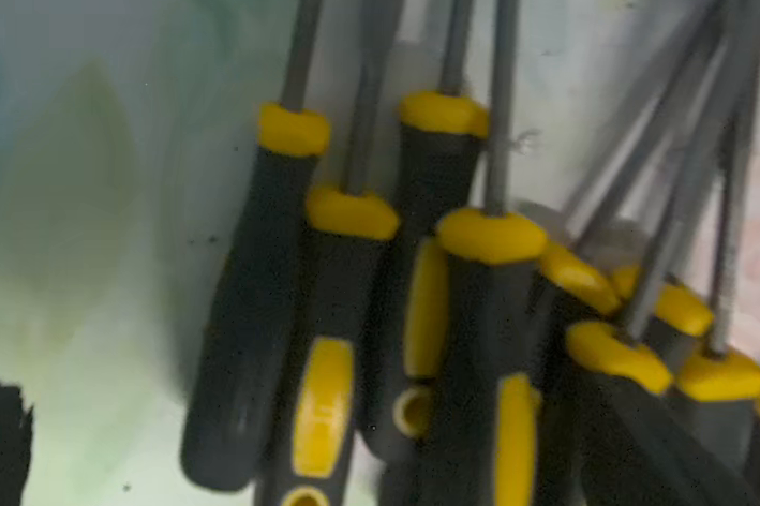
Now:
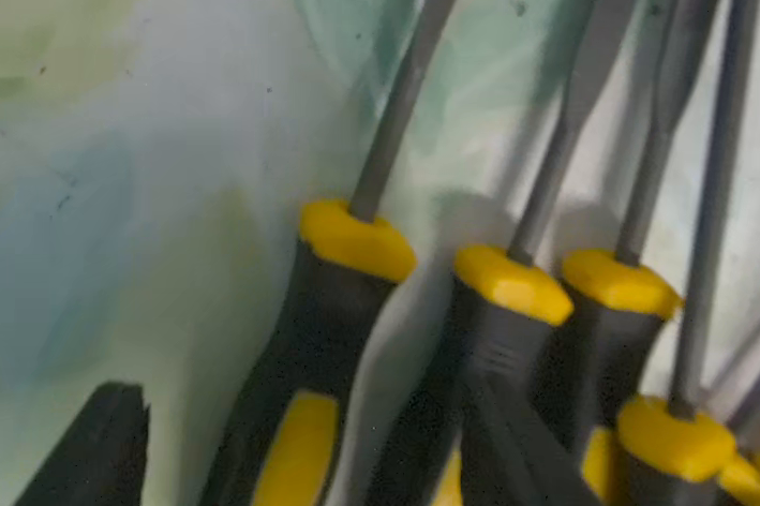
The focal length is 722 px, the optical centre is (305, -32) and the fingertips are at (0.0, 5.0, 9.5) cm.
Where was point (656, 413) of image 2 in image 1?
[470, 215]
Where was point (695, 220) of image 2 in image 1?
[492, 46]
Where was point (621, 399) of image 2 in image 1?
[445, 211]
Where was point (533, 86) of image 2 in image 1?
out of view
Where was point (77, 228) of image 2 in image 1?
out of view
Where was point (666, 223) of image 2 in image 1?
[476, 56]
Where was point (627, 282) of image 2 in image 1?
[441, 108]
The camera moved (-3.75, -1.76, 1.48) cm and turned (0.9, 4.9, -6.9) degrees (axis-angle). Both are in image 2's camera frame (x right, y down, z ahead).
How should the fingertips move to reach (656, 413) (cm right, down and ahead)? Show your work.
Match in image 1: (470, 215)
Lens distortion: small
Corrected for the turn = (470, 215) rotated by (-0.9, -4.9, 6.9) degrees = (376, 238)
Disparity in x = 376 - 656 = -280 px
Pixels from centre = 376 - 305 = 71 px
Depth = (focal length * move right - pixels from centre * move ahead) / disparity = (722 * (-3.75) - 71 * 1.48) / (-280) = (-2707.5 - 105.08) / (-280) = -2812.58 / (-280) = 10.0 cm
Right of the camera: about 4.9 cm
Down from the camera: about 5.7 cm
From the fingertips = (right, down, depth) - fingertips = (4.9, 5.7, 10.0) - (0.0, 5.0, 9.5) = (4.9, 0.7, 0.5) cm
Between the fingers? maybe
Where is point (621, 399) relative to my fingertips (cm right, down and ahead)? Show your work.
Match in image 1: (445, 211)
Lens distortion: small
Corrected for the turn = (445, 211) rotated by (-0.9, -4.9, 6.9) degrees = (352, 232)
Disparity in x = 352 - 621 = -269 px
Pixels from centre = 352 - 305 = 47 px
Depth = (focal length * move right - pixels from centre * move ahead) / disparity = (722 * (-3.75) - 47 * 1.48) / (-269) = (-2707.5 - 69.56) / (-269) = -2777.06 / (-269) = 10.3 cm
Right of the camera: about 4.5 cm
Down from the camera: about 5.7 cm
From the fingertips = (right, down, depth) - fingertips = (4.5, 5.7, 10.3) - (0.0, 5.0, 9.5) = (4.5, 0.7, 0.8) cm
Between the fingers? maybe
